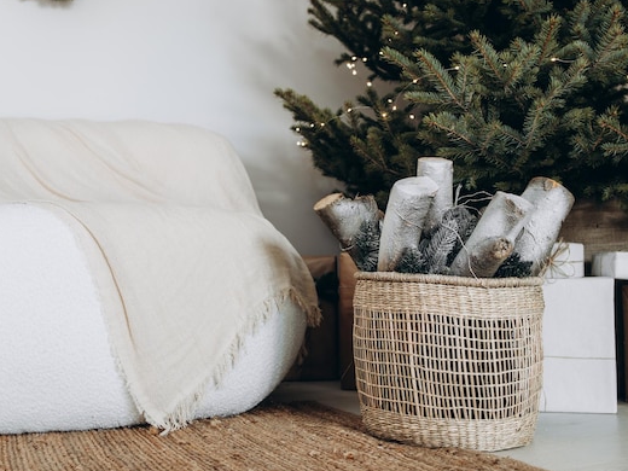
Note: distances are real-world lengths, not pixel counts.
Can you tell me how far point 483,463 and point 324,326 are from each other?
0.96m

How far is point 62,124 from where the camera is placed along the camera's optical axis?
6.15 ft

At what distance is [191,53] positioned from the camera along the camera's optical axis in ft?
7.27

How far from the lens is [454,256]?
126 cm

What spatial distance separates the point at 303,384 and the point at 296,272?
0.56 meters

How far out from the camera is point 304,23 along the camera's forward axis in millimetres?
2360

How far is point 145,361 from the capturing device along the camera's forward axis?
128 cm

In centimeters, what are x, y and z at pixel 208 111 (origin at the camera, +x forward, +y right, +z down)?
(223, -32, -37)

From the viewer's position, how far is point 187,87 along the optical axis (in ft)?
7.25

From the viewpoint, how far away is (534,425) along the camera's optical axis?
1249mm

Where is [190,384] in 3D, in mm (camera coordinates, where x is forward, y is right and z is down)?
(1320, -222, 267)

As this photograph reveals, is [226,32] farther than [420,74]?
Yes

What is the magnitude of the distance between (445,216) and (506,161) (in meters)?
0.36

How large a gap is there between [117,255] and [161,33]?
3.65ft

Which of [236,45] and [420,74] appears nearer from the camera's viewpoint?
[420,74]

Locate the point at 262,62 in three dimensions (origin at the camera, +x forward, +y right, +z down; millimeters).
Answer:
(2300, -160, -541)

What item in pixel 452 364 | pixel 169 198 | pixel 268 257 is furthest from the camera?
pixel 169 198

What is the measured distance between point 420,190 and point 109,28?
1.31 m

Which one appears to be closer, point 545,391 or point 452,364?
point 452,364

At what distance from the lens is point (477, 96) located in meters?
1.45

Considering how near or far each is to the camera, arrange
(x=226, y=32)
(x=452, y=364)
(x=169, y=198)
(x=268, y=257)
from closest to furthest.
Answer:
(x=452, y=364)
(x=268, y=257)
(x=169, y=198)
(x=226, y=32)

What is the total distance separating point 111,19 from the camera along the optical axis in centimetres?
213

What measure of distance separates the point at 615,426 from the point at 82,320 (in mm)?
987
